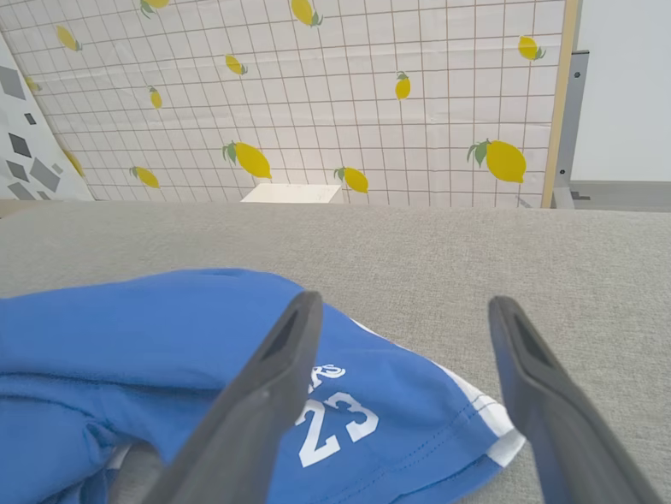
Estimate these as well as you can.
**Question:** How far off is pixel (17,79) from pixel (238,217), in m? Roughly is fine.
**Answer:** ~1.05 m

**Question:** Pixel (238,217) — depth, in m? Roughly is fine.
**Answer:** ~0.46 m

**Question:** How far off is pixel (492,102) from pixel (73,153), in m? Roughly is fine.
**Answer:** ~1.11 m

**Question:** Which is closer to where the photo was taken from, pixel (17,79) or pixel (492,102)?
**Answer:** Pixel (492,102)

**Question:** Give me the depth of pixel (56,139). I need it in m. Roughly is fine.
**Answer:** ~1.23 m

**Question:** Between pixel (280,482) and pixel (73,153), which is at greater depth?
**Answer:** Pixel (73,153)

**Question:** Find the distance between pixel (153,369) and the camera. I need it in m. Roughly is fine.
**Answer:** ~0.20 m

